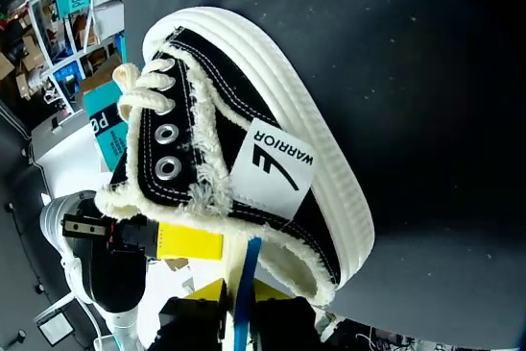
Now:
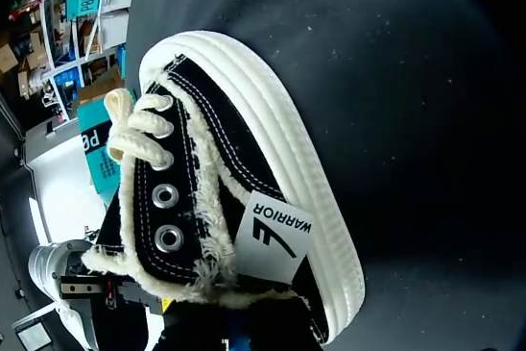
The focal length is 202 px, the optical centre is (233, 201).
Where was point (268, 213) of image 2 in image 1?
[269, 140]
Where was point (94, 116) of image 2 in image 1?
[100, 102]
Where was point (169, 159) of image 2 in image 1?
[171, 105]
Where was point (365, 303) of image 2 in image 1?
[375, 247]
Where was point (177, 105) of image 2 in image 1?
[178, 64]
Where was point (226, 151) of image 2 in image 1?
[224, 92]
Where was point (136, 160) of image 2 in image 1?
[142, 109]
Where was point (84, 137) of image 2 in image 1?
[93, 120]
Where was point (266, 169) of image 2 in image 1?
[263, 104]
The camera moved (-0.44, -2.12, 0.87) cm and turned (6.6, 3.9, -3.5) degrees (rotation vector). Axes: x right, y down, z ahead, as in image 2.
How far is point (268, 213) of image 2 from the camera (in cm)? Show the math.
Same point in image 1: (269, 140)
Lens distortion: small
Without the rotation = (269, 140) rotated by (-6.6, -3.9, 3.5) degrees = (257, 167)
Shift in y = 167 − 213 = -46 px
Pixels from centre = 167 − 201 = -34 px
Depth = (focal length × move down − pixels from centre × move ahead) / shift = (202 × (-2.12) − (-34) × 0.87) / (-46) = (-428.24 − (-29.58)) / (-46) = -398.66 / (-46) = 8.7 cm
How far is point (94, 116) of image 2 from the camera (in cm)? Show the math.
Same point in image 1: (100, 102)
Lens distortion: too large to triangulate
Depth ≈ 33.6 cm
